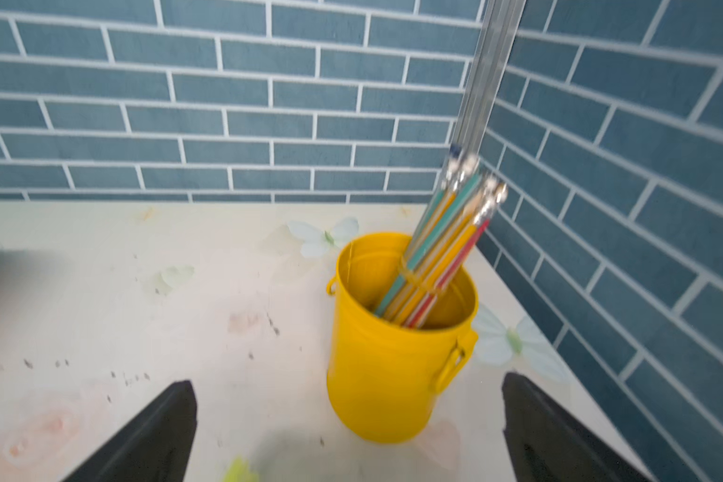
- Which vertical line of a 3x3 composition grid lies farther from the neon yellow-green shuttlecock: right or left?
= right
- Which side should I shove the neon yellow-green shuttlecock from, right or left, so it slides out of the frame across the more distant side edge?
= left
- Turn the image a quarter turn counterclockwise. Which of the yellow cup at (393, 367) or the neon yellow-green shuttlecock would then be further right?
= the neon yellow-green shuttlecock
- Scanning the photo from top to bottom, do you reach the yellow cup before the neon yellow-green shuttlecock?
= yes
